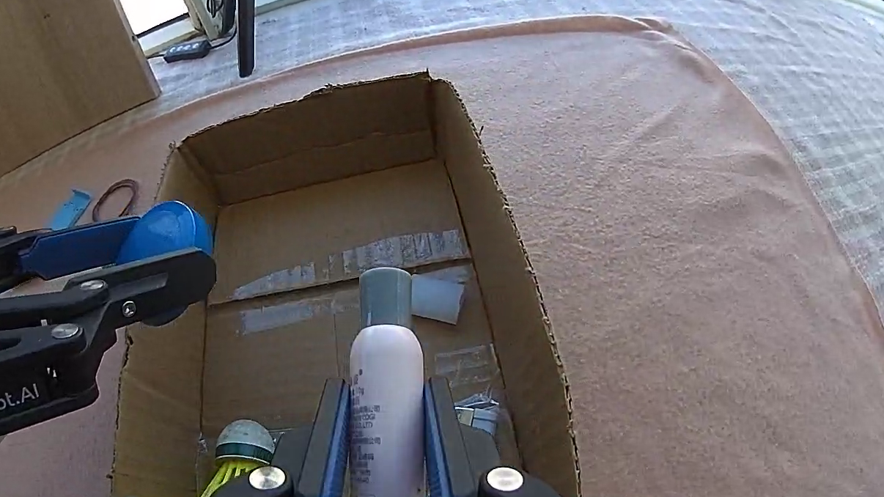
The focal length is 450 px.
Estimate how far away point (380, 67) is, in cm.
36.1
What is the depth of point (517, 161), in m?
0.278
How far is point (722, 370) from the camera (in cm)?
18.4
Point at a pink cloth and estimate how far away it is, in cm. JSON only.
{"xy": [676, 243], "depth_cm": 22.6}
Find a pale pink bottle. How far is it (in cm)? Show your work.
Pixel: (386, 391)
Edges: (351, 400), (423, 400)
Apparent span = 423 - 351 = 72 px
Real span ≈ 1.9 cm
Depth = focal length * real span / apparent span = 450 * 1.9 / 72 = 11.9 cm
